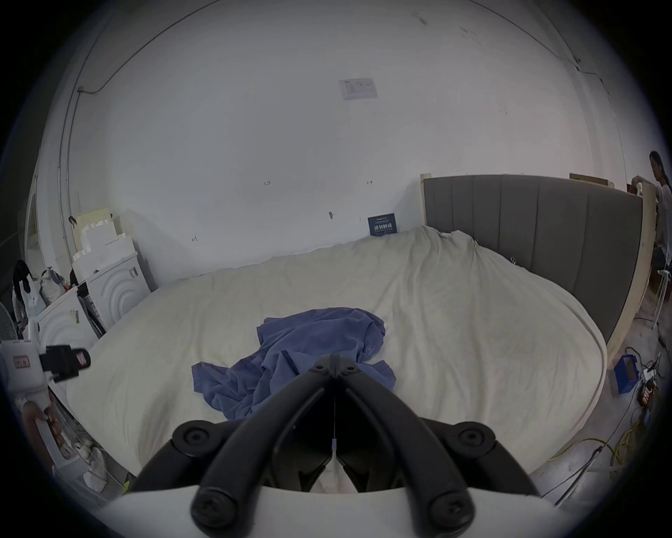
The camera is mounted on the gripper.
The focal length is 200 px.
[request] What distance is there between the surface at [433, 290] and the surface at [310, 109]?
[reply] approx. 118.1 centimetres
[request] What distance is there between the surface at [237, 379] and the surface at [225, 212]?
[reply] approx. 110.9 centimetres
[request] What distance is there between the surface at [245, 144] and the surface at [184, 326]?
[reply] approx. 106.6 centimetres
